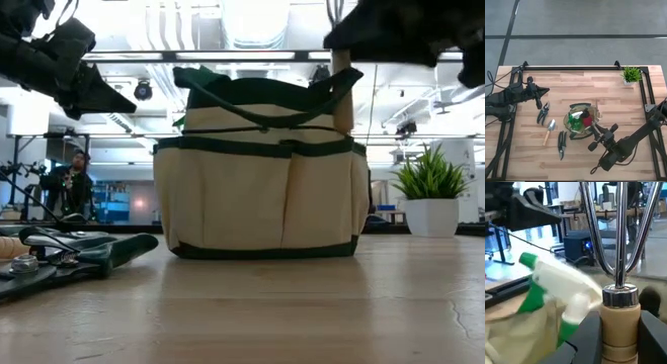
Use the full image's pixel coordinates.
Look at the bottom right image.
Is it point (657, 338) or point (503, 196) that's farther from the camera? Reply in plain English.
Probably point (503, 196).
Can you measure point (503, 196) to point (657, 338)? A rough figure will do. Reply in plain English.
About 15 in, straight-line.
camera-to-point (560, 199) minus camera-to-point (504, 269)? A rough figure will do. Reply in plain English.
31 in, approximately.
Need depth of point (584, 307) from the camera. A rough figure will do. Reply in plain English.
Point (584, 307) sits about 8 in away.
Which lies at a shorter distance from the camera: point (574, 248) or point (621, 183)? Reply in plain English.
Pretty sure it's point (621, 183).
